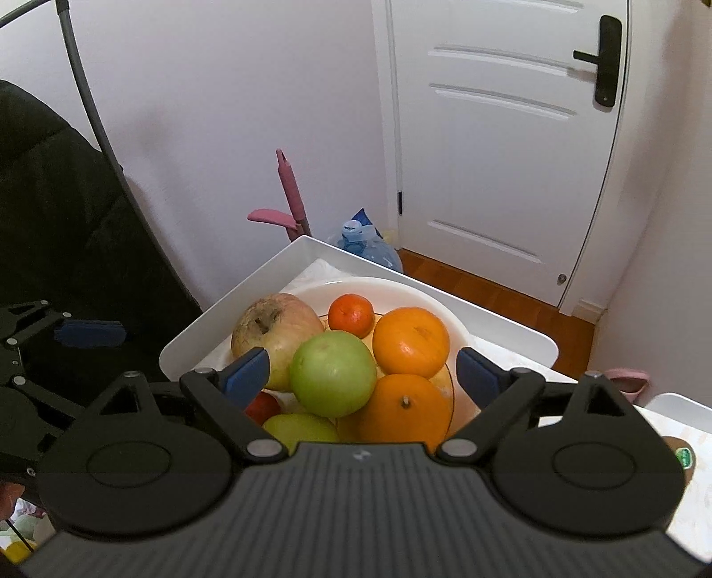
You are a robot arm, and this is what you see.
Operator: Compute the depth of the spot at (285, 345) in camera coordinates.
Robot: From the viewpoint of this photo, the spot at (285, 345) is 0.211 metres away.
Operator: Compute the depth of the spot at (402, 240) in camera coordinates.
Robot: From the viewpoint of this photo, the spot at (402, 240) is 1.509 metres away.
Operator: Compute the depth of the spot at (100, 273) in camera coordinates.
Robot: From the viewpoint of this photo, the spot at (100, 273) is 0.401 metres away.
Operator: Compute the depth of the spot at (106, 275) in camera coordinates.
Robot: From the viewpoint of this photo, the spot at (106, 275) is 0.412 metres away.
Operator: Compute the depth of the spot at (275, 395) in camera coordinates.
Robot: From the viewpoint of this photo, the spot at (275, 395) is 0.242 metres away.
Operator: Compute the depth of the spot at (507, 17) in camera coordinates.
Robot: From the viewpoint of this photo, the spot at (507, 17) is 0.667 metres away.
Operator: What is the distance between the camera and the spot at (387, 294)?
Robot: The depth at the spot at (387, 294) is 0.286 metres.
